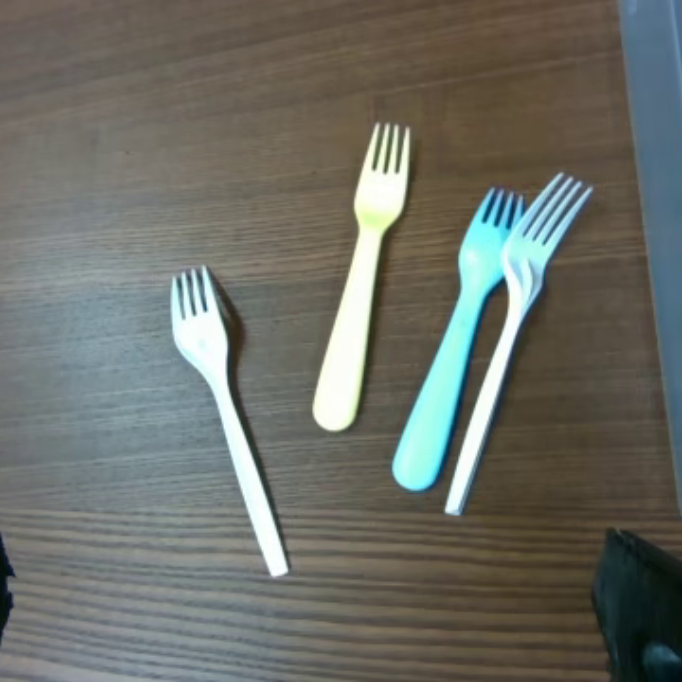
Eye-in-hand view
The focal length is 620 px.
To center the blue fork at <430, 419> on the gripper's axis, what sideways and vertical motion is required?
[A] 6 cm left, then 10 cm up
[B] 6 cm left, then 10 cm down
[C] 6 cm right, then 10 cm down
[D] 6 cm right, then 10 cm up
C
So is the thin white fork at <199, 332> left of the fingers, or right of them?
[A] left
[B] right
A
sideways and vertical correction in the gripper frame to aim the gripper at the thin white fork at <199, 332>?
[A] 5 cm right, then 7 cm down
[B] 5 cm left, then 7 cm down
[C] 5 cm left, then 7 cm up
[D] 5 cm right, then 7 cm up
B
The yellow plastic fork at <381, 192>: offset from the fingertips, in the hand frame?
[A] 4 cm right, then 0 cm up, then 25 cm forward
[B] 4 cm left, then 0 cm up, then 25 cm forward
A
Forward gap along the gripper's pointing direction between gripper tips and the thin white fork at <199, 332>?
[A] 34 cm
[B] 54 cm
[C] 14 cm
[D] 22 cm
D
